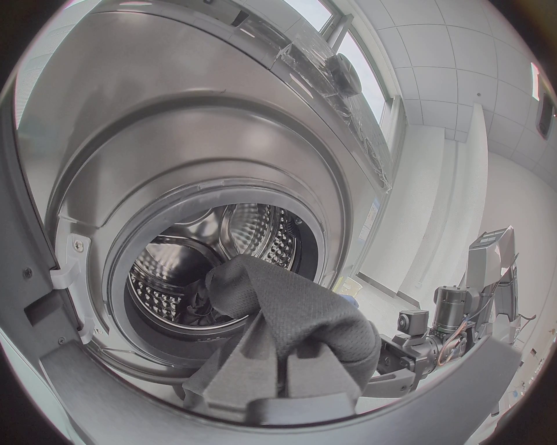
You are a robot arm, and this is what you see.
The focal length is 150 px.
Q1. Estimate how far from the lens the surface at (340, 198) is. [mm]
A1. Roughly 224 mm from the viewpoint.

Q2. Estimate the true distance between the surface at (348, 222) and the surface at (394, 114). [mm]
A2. My estimate is 2505 mm.

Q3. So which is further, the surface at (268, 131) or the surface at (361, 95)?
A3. The surface at (361, 95) is more distant.

